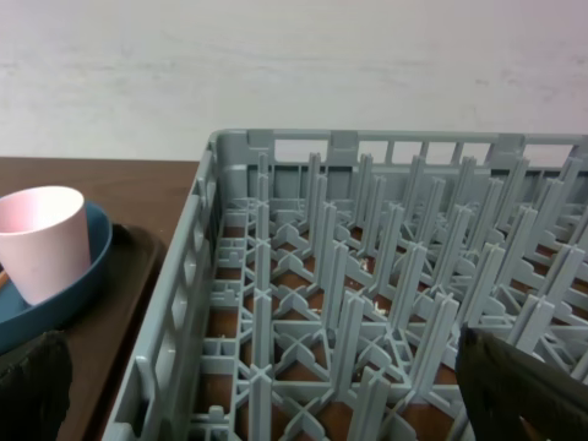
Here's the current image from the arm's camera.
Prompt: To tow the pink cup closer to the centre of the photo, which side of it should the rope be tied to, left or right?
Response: right

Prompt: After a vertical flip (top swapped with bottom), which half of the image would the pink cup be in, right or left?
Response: left

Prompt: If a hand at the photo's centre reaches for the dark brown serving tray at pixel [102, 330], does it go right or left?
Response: left

